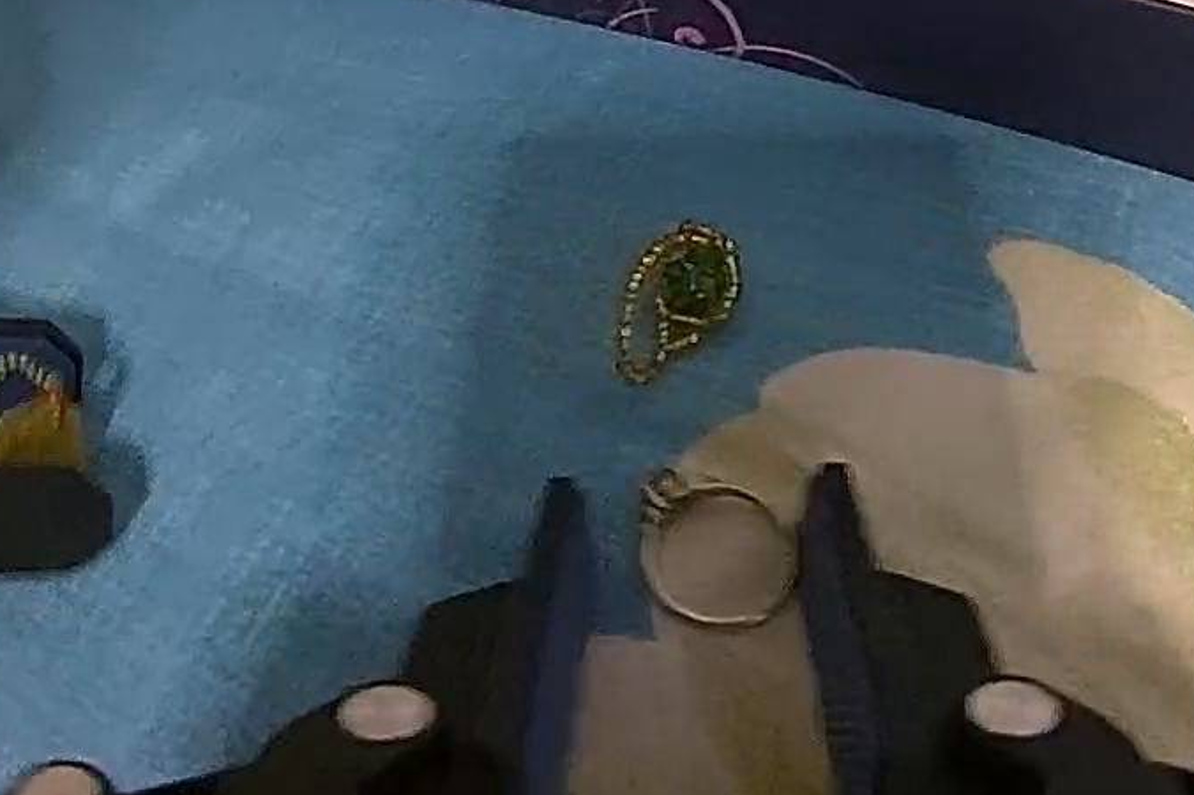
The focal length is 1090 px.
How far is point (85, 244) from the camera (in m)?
0.167
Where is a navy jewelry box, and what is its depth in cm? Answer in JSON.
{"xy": [1037, 59], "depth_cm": 15.5}
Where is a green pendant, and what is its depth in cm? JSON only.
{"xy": [675, 297], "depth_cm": 14.8}
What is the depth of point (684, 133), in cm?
17.3
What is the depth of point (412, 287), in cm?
15.6
